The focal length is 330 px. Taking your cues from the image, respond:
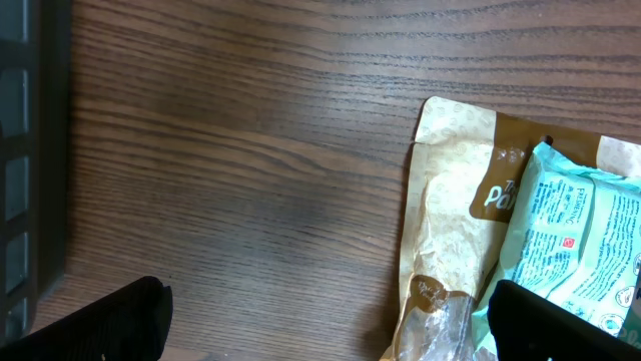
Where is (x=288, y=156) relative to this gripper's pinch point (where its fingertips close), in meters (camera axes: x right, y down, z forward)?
(-0.018, -0.048, 0.096)

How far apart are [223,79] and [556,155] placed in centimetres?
19.5

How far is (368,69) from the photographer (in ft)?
0.59

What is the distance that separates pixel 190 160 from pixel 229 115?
3.6 centimetres

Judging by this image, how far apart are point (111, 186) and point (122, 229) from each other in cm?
2.8

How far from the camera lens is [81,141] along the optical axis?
0.18m

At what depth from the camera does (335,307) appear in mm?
224

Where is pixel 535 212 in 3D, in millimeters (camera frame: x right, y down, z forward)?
(116, 17, 175)

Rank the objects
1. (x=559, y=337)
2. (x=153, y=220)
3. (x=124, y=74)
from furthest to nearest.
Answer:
(x=153, y=220) > (x=124, y=74) > (x=559, y=337)

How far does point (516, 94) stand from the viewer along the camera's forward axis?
18.7cm

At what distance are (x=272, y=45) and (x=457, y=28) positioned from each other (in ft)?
0.33

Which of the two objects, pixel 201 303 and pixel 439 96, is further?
pixel 201 303

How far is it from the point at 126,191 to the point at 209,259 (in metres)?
0.07

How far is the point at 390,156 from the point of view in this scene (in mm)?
194

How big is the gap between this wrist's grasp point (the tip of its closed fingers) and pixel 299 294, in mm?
132

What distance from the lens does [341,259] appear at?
0.21 metres

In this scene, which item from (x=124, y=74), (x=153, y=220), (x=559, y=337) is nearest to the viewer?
(x=559, y=337)

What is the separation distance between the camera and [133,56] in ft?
0.56

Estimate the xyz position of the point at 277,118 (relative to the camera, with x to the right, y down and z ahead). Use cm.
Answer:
(-2.5, -3.5, 18.5)

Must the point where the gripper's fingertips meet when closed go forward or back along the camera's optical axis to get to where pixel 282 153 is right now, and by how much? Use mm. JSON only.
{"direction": "forward", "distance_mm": 96}

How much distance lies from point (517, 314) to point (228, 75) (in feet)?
0.54

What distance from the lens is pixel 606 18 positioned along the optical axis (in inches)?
6.98

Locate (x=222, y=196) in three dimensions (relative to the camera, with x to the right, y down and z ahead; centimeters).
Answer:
(-6.0, 0.9, 19.7)

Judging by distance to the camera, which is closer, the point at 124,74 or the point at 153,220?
the point at 124,74

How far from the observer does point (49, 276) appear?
0.19 metres

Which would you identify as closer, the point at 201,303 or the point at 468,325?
the point at 468,325

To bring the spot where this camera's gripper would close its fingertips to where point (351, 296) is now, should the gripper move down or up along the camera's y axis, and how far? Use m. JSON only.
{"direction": "down", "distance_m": 0.045}
